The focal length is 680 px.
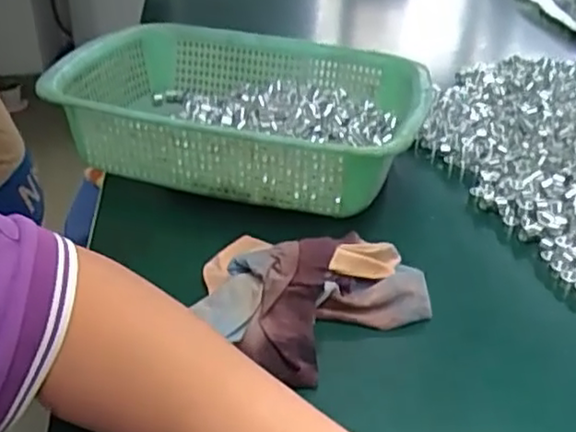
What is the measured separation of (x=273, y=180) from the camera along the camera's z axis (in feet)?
1.689

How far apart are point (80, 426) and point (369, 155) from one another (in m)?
0.251

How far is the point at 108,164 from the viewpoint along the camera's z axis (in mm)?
544

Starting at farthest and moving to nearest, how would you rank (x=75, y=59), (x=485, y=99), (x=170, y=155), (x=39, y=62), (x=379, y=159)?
(x=39, y=62), (x=485, y=99), (x=75, y=59), (x=170, y=155), (x=379, y=159)

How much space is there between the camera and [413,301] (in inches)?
17.19

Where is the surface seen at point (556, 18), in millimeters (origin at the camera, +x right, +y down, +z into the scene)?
(377, -278, 960)

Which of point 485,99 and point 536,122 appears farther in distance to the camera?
point 485,99

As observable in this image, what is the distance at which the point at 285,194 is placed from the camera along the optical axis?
0.516 m

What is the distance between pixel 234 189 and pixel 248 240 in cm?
4.7

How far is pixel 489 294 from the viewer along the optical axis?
0.479 metres

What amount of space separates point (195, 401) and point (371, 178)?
24.5cm

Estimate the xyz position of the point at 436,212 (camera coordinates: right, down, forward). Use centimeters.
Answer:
(12.3, -0.3, 56.5)

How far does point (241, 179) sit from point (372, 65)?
21.0 centimetres

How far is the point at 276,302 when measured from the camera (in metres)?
0.428

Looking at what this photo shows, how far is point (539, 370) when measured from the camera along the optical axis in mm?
412

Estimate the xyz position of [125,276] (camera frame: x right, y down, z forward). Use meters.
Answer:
(-0.086, 0.032, 0.360)

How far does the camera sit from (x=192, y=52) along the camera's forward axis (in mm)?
695

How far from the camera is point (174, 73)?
711 millimetres

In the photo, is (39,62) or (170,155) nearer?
(170,155)

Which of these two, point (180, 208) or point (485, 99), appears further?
point (485, 99)

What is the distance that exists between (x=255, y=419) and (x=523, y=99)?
19.09 inches

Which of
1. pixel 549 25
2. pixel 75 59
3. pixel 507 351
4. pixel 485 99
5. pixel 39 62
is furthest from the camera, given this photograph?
pixel 39 62

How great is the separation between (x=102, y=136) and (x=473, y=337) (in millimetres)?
308
